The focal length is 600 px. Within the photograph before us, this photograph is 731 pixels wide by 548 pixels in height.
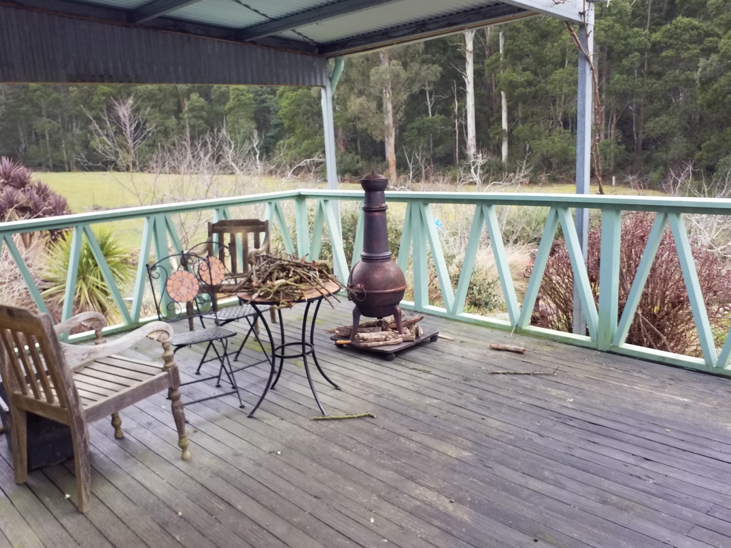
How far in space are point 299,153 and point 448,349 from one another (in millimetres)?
15403

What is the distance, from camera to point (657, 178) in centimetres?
1567

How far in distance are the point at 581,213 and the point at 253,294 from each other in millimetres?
2369

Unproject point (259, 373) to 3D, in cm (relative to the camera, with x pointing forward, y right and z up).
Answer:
(373, -66, -62)

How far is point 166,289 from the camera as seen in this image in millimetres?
3403

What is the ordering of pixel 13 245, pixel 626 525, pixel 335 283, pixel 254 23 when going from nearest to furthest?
1. pixel 626 525
2. pixel 335 283
3. pixel 13 245
4. pixel 254 23

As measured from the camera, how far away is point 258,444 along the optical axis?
9.32 feet

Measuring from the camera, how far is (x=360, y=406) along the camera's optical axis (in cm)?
319

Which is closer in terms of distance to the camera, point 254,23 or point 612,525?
point 612,525

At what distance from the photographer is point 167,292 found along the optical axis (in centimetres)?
339

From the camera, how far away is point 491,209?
4150 millimetres

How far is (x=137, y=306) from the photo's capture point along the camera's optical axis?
466 centimetres

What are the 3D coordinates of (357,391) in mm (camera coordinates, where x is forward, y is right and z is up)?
(3385, -46, -661)

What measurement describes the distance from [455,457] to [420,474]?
211mm

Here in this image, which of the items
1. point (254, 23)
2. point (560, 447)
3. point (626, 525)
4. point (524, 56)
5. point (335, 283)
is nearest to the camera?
point (626, 525)

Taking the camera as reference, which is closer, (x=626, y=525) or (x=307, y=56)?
(x=626, y=525)

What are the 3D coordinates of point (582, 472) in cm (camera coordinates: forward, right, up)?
(247, 89, -81)

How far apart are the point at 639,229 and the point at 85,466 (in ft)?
14.0

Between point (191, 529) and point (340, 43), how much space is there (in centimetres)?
486

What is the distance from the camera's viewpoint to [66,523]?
7.53 feet

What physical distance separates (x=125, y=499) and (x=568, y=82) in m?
17.1

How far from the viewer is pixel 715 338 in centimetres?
547

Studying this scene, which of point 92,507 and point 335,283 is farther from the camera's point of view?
point 335,283
